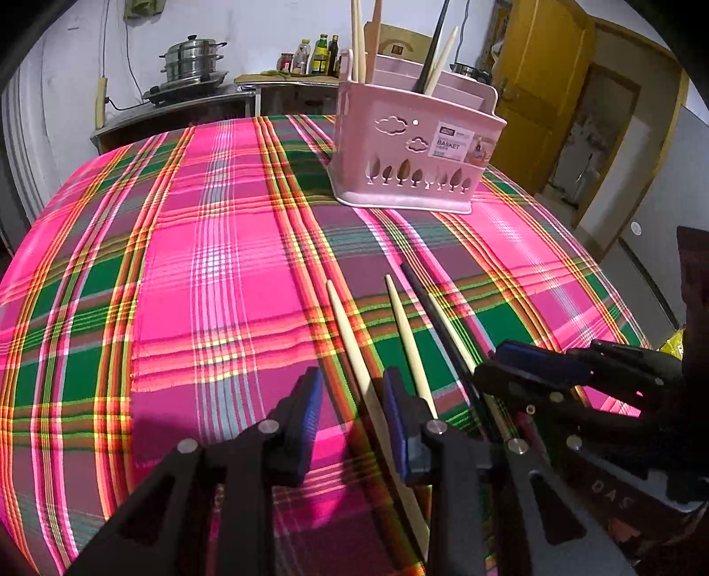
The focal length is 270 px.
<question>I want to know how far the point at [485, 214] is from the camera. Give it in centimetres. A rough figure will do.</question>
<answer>26 cm</answer>
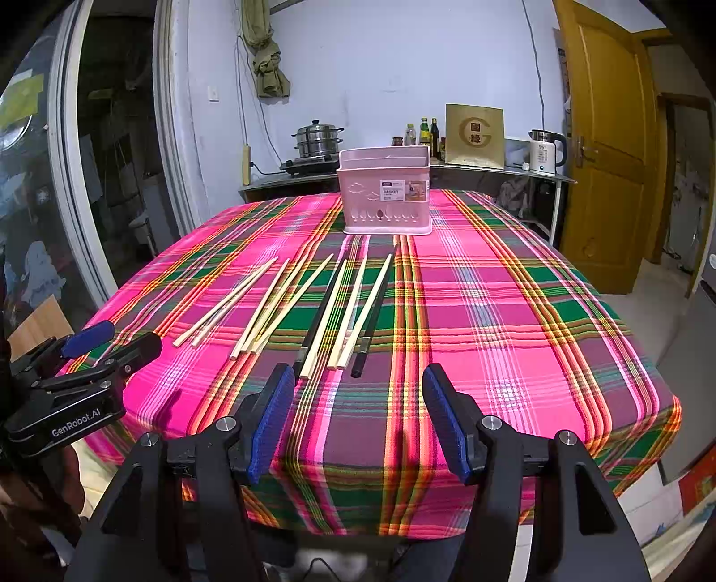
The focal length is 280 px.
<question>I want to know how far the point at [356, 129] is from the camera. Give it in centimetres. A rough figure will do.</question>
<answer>153 cm</answer>
